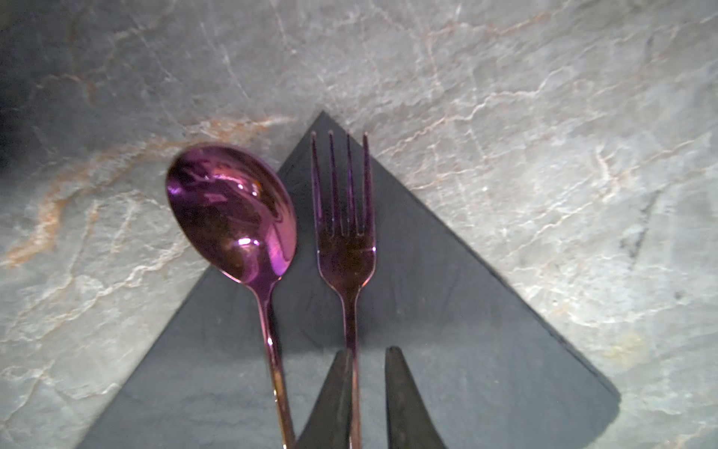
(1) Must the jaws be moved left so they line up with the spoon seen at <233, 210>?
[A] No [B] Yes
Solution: B
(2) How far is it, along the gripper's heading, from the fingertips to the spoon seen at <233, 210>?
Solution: 0.011 m
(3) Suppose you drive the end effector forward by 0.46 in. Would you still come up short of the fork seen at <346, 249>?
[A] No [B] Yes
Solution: B
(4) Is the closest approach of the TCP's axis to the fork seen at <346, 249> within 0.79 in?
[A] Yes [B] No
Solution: B
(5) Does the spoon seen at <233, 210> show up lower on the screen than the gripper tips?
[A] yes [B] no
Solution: B
